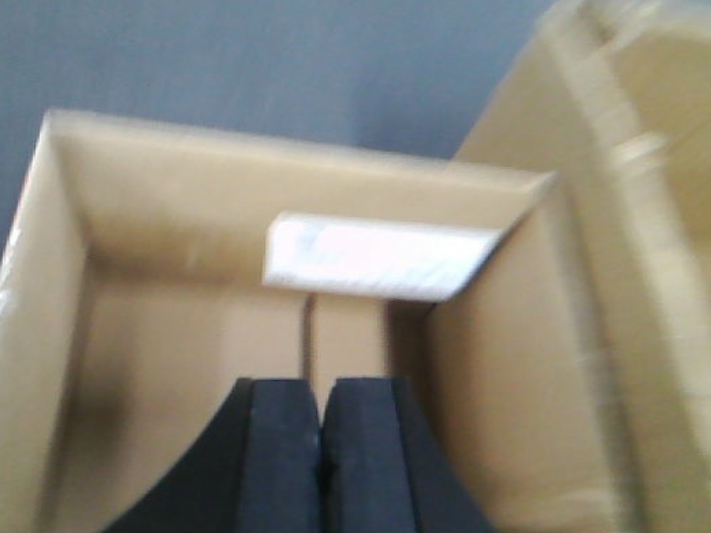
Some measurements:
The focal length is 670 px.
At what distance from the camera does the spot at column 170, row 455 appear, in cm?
32.5
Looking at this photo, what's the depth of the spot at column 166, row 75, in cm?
44.2
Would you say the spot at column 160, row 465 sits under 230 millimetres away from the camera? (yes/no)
no
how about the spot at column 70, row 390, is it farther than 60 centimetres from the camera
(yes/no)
no
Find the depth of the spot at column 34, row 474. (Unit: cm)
26.1
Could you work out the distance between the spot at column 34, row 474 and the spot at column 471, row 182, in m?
0.210
